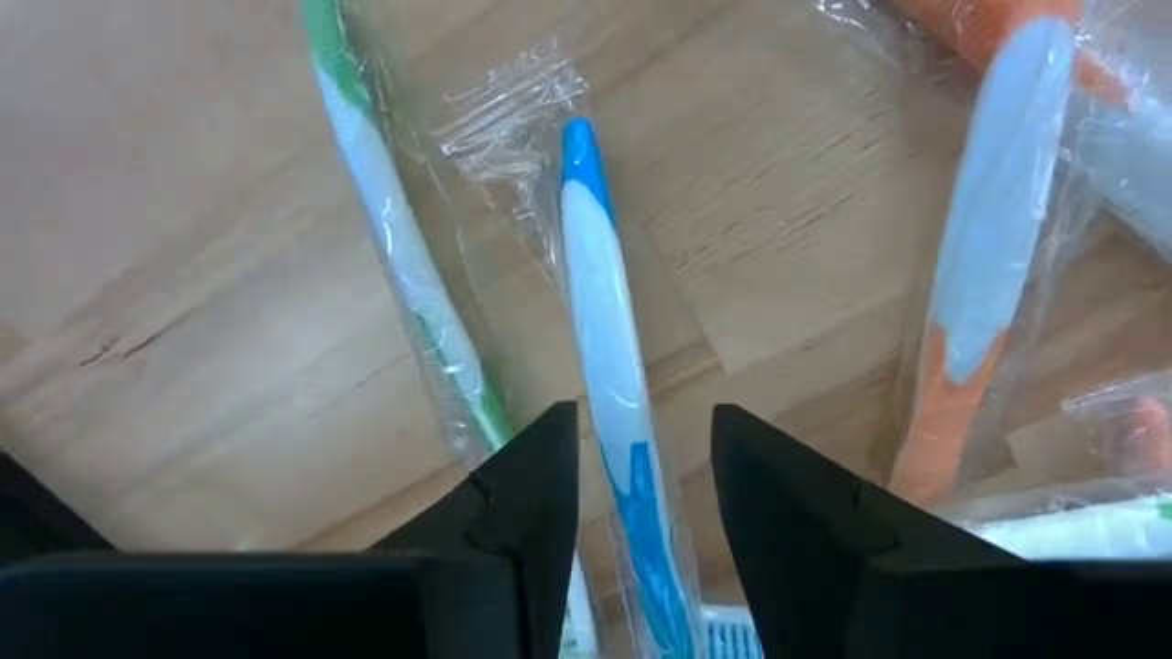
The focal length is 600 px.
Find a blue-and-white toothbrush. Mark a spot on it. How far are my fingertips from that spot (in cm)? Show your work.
Where the fingertips would meet: at (644, 438), depth ~ 11.0 cm
Blue-and-white toothbrush: at (596, 271), depth ~ 10.5 cm
Ahead = object depth - fingertip depth = 10.5 - 11.0 = -0.5 cm
Right of the fingertips ~ -0.9 cm
Down from the fingertips ~ -3.0 cm
Distance = sqrt(ahead**2 + right**2 + down**2) = sqrt((-0.5)**2 + (-0.9)**2 + (-3.0)**2) = 3.2 cm
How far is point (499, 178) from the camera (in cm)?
11.4
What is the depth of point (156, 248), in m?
0.126
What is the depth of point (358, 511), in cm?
15.3
